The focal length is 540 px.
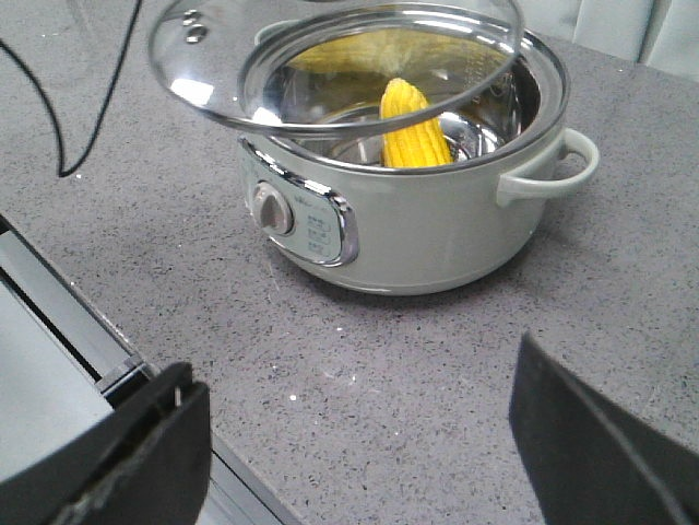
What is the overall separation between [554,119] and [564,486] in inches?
11.64

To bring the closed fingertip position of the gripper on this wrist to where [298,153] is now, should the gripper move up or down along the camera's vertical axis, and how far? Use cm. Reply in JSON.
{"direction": "up", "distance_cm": 9.2}

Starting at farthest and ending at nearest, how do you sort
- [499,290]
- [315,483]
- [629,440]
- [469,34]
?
[469,34] → [499,290] → [315,483] → [629,440]

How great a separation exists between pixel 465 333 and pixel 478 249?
2.61 inches

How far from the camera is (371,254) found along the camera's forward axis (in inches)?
14.34

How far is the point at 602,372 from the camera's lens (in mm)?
372

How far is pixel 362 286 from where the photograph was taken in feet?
1.296

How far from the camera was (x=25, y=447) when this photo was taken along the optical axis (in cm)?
35.7

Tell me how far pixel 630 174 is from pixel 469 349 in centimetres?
26.6

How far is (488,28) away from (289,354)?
0.304 meters

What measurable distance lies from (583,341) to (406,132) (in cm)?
20.1

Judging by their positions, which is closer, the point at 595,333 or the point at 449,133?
the point at 595,333

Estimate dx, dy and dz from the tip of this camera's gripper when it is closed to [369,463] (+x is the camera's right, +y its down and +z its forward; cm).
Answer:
(1.2, 10.0, 21.8)

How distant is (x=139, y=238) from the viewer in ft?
1.575

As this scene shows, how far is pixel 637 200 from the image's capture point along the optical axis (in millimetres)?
491

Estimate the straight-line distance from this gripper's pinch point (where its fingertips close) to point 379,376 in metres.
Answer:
0.266

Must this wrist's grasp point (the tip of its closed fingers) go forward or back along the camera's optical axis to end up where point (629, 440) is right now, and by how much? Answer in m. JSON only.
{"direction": "back", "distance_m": 0.038}

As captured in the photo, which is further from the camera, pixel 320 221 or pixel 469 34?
pixel 469 34

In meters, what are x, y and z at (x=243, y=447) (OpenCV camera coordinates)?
(-0.066, 0.126, 0.345)

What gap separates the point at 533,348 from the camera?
0.347 feet

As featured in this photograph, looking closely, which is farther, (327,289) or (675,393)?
(327,289)

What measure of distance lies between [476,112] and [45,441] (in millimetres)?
413

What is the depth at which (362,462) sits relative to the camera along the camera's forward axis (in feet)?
1.099

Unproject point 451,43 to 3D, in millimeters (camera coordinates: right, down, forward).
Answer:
(91, -177, 464)

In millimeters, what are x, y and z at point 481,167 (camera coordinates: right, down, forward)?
(81, -49, 321)

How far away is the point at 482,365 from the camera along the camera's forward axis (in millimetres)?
379

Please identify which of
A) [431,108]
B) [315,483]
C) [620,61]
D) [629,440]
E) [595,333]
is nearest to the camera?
[629,440]
